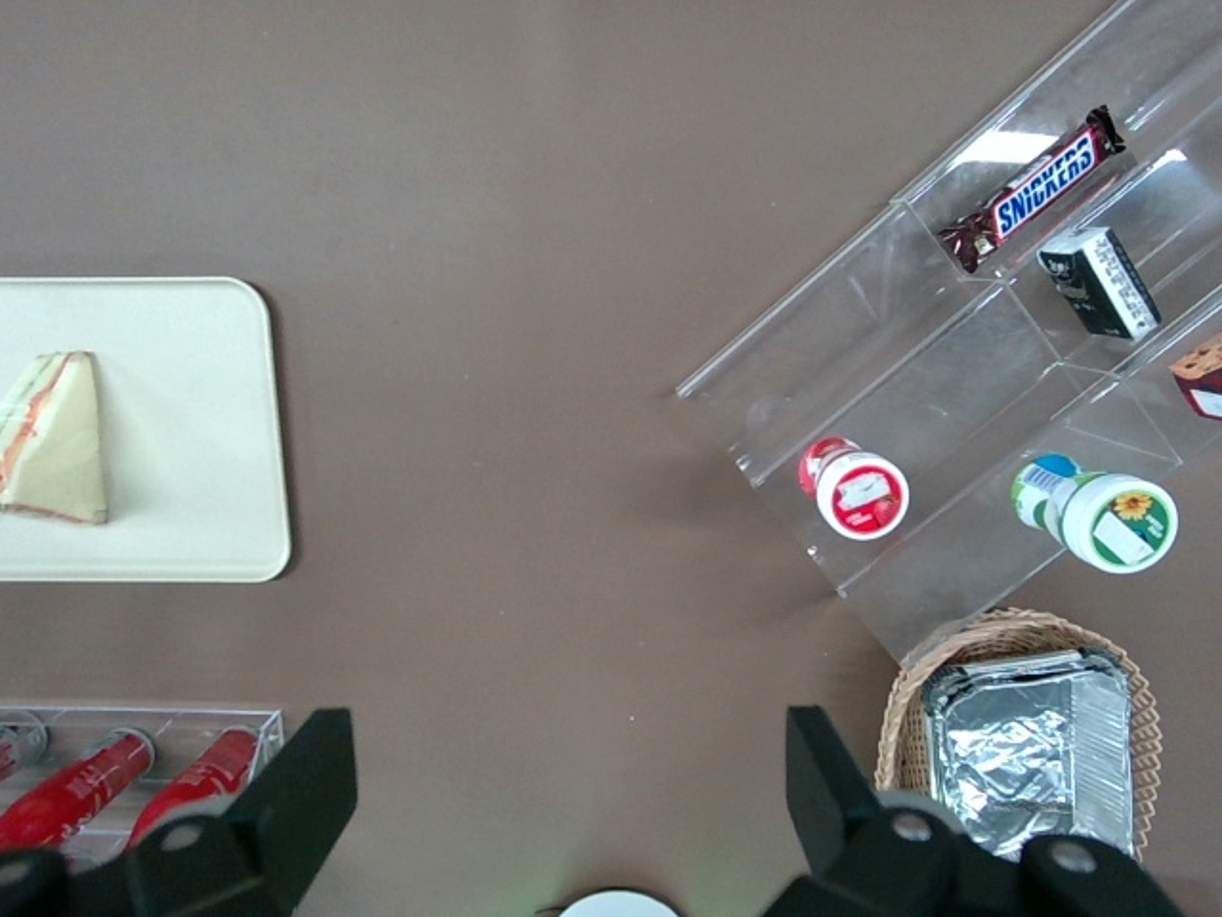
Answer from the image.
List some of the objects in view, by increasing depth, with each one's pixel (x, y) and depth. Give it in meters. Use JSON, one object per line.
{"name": "white plastic container", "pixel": [862, 495], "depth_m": 0.426}
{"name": "wicker basket", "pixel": [902, 763], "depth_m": 0.623}
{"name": "white tray", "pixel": [191, 436], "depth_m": 0.636}

